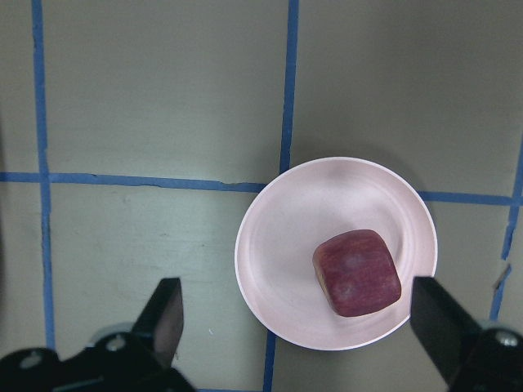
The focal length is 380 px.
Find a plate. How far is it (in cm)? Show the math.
Position in the image: (325, 198)
Edges: (284, 338), (384, 167)
Size in pixels = sqrt((384 - 284)^2 + (338 - 167)^2) = 198 px
Physical size ≈ 19.6 cm
Distance from the camera = focal length * physical size / size in pixels = 380 * 19.6 / 198 = 37.6 cm
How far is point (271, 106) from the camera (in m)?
0.37
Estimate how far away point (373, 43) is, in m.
0.36
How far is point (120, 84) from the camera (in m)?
0.36
